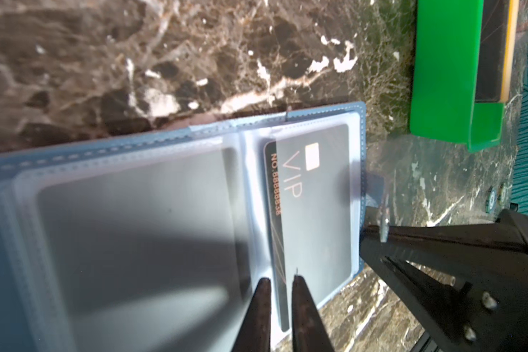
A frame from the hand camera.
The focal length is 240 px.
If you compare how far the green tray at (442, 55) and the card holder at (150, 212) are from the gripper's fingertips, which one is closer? card holder
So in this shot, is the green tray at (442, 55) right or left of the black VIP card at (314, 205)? right
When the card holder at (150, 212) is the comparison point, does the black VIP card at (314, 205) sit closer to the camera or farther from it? farther
